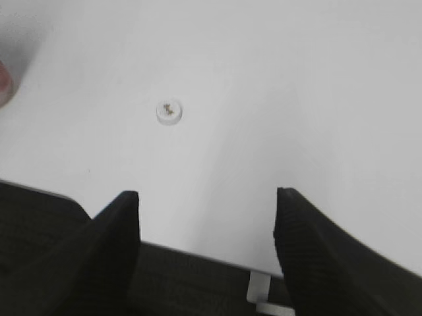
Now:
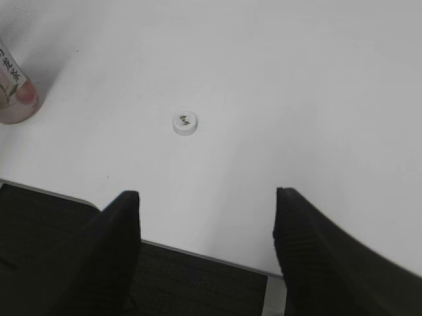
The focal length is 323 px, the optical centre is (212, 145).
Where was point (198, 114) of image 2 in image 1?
[182, 102]
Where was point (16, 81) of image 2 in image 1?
out of view
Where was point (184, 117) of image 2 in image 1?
[168, 106]
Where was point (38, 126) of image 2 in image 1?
[13, 114]
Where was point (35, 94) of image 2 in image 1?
[9, 79]
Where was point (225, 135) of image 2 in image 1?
[211, 126]
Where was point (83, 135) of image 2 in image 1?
[61, 124]
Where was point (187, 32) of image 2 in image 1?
[172, 11]
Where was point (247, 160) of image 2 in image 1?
[233, 152]
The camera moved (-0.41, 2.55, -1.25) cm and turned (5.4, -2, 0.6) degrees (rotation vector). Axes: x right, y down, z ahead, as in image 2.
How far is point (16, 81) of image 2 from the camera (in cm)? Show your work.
Same point in image 1: out of view, so can't triangulate
Depth ≈ 36.8 cm
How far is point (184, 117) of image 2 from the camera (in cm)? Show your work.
Same point in image 1: (168, 106)
Lens distortion: small
Without the rotation = (168, 106) rotated by (-5.4, 2, -0.6) degrees = (179, 137)
Parallax in y = 137 − 117 = 20 px
Pixels from centre = 137 − 145 = -8 px
Depth = (focal length × move down − pixels from centre × move ahead) ÷ parallax = (323 × 2.55 − (-8) × (-1.25)) ÷ 20 = (823.65 − 10) ÷ 20 = 813.65 ÷ 20 = 40.7 cm
